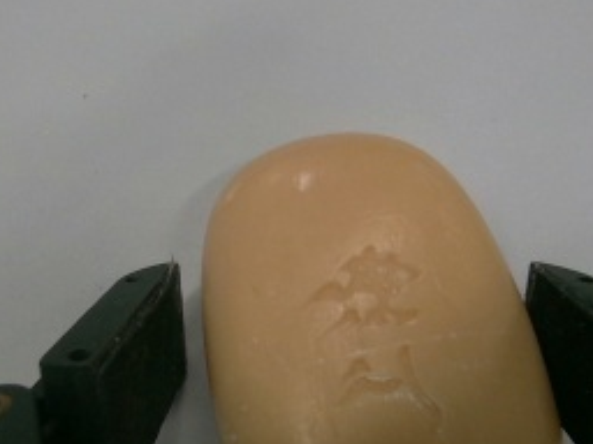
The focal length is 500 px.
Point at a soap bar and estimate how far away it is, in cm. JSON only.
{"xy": [390, 419], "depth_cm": 7.4}
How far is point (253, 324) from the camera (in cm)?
8.1
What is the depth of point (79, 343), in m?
0.07
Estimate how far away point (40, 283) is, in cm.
10.8
